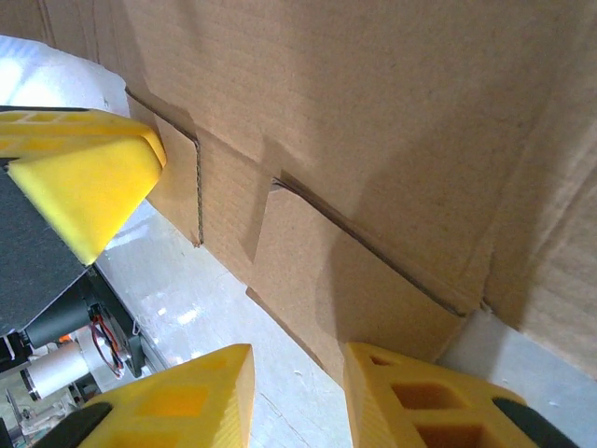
1. What would it take, sideways and vertically, for the arm to point at the cardboard at (432, 120)?
Options: left: 21 mm / up: 62 mm | right: 21 mm / up: 62 mm | left: 21 mm / down: 62 mm | right: 21 mm / down: 62 mm
right: 21 mm / up: 62 mm
